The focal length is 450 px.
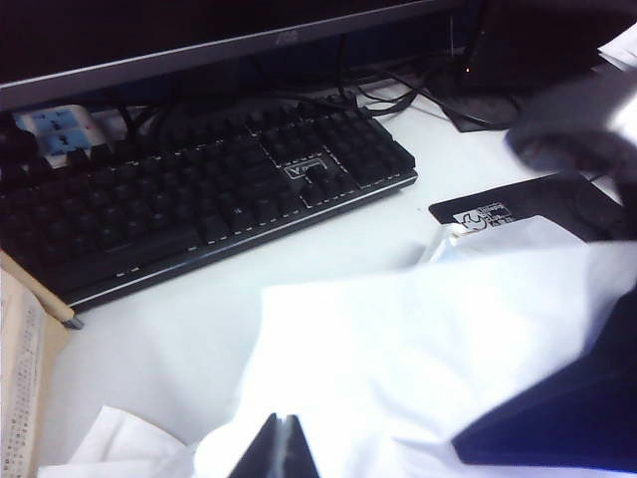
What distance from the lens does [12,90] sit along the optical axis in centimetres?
26.4

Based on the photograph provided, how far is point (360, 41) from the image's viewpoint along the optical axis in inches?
24.45

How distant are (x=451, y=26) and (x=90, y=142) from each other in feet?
1.540

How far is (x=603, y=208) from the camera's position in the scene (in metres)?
0.535

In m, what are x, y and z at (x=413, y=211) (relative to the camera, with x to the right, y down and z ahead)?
(0.092, -0.030, 0.477)

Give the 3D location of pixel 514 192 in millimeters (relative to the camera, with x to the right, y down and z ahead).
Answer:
(219, -56, 530)

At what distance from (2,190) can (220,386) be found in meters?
0.227

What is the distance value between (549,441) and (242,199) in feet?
0.974

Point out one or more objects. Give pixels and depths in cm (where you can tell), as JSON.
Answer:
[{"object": "tissue", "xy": [428, 340]}, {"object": "black keyboard", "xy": [200, 199], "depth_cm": 37.8}]

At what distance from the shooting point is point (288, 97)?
48.0 centimetres

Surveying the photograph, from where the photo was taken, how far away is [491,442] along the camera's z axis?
0.507ft

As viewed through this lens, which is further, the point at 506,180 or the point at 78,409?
the point at 506,180

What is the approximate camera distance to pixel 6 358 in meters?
0.243

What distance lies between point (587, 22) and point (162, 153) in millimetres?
575

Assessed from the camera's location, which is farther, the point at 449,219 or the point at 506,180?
the point at 506,180

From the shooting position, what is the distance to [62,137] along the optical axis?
41.2cm

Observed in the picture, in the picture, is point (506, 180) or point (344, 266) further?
point (506, 180)

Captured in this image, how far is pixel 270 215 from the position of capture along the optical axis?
0.389 metres
